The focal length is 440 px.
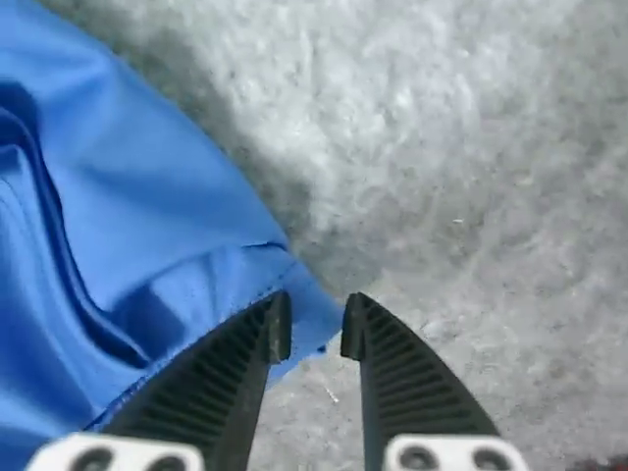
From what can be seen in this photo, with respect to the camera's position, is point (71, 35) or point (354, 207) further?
point (354, 207)

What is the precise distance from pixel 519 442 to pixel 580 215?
99mm

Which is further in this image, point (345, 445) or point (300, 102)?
point (345, 445)

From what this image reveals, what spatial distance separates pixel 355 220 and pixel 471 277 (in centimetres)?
4.6

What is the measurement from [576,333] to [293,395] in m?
0.108

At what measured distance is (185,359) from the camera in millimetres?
97

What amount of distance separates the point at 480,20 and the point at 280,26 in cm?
5.6

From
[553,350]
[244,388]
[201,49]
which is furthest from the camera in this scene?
[553,350]

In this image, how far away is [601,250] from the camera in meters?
0.150

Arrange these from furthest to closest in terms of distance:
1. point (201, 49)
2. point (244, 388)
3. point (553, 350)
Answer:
1. point (553, 350)
2. point (201, 49)
3. point (244, 388)

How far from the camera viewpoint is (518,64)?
0.422 ft

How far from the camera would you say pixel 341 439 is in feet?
0.609

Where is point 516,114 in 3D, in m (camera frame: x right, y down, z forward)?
(0.062, -0.035, 0.134)

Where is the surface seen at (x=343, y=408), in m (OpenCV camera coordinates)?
(0.014, 0.071, 0.179)

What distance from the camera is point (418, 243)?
0.150m

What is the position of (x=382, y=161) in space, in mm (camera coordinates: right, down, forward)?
(23, -22, 140)

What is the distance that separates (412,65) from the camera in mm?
129

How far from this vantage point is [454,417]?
84mm

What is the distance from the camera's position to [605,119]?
0.439 feet

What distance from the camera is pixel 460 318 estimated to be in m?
0.161

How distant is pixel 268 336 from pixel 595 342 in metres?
0.126

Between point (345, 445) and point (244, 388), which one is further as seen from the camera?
point (345, 445)

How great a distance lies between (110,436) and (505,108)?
0.426ft
